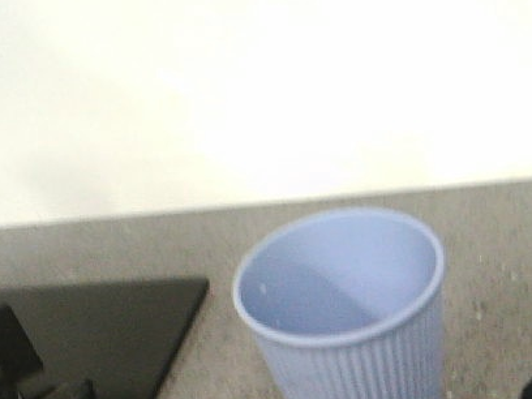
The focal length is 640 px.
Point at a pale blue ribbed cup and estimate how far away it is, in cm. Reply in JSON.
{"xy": [339, 292], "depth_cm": 28.9}
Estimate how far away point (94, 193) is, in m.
0.548
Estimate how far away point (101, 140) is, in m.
0.515
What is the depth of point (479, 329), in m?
0.356
